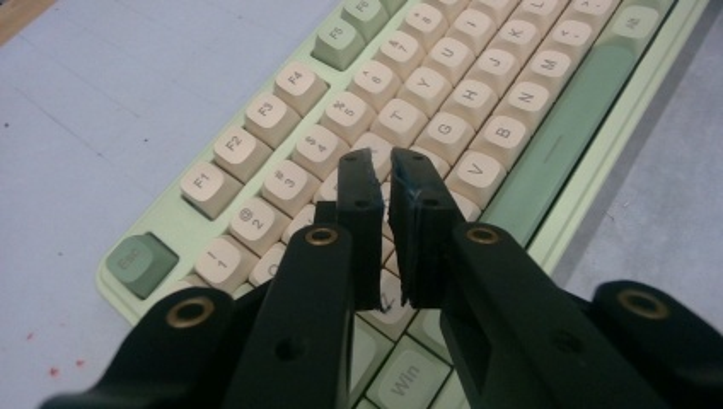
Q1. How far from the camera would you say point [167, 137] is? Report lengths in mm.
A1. Looks like 206 millimetres.

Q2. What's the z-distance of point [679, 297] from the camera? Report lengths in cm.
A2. 13 centimetres or so.

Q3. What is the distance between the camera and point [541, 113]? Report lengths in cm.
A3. The depth is 14 centimetres.

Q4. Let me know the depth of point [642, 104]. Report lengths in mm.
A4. Looks like 145 millimetres.

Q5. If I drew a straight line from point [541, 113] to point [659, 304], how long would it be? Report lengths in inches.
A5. I'd say 4 inches.

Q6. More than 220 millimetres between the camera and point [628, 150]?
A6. No.

